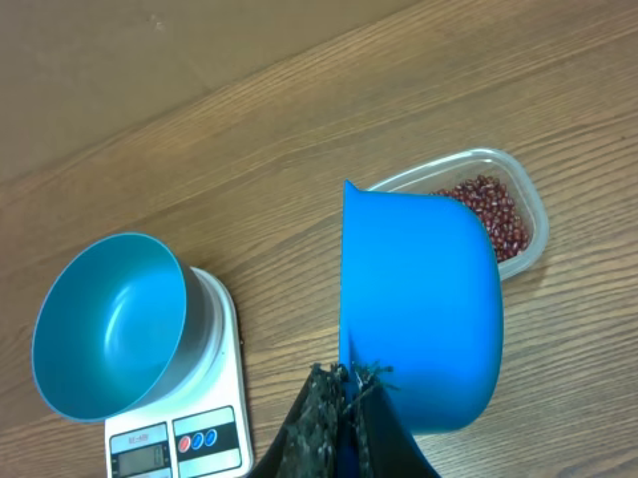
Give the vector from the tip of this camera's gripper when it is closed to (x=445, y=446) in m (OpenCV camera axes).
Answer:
(0.100, 0.143, 0.264)

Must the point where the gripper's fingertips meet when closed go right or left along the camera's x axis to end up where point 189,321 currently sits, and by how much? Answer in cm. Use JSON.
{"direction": "left", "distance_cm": 11.7}

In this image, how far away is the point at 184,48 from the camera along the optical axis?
0.56m

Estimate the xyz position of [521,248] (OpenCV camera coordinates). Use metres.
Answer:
(0.170, 0.008, 0.348)

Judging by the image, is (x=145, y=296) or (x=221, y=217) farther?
(x=221, y=217)

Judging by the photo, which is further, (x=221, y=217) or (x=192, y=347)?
(x=221, y=217)

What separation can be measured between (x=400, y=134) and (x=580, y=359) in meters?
0.29

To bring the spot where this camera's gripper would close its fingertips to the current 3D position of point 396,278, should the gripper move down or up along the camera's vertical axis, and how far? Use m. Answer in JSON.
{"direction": "up", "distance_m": 0.025}

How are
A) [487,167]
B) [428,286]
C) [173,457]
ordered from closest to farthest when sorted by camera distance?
[428,286]
[487,167]
[173,457]

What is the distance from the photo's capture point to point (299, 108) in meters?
0.55

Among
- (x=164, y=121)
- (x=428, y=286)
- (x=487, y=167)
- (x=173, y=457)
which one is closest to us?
(x=428, y=286)

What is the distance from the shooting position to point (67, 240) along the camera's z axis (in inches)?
24.10

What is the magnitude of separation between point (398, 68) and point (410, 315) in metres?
0.49

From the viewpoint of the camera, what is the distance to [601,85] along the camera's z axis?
1.371ft

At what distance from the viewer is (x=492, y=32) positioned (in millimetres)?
489

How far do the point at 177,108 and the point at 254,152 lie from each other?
16.4cm

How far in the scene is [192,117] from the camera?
2.014ft

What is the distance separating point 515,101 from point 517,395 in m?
0.30

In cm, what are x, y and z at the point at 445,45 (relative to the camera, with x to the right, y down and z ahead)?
(15.3, -23.3, 50.6)

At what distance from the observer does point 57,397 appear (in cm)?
40.2

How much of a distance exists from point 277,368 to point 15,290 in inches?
16.14

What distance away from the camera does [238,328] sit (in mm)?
469

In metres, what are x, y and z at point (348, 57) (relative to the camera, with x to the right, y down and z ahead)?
(0.040, -0.234, 0.553)

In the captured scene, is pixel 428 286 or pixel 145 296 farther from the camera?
pixel 145 296

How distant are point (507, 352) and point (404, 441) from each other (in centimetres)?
34.6

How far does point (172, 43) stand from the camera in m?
0.55

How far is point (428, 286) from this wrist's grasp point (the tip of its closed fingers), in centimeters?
2.9
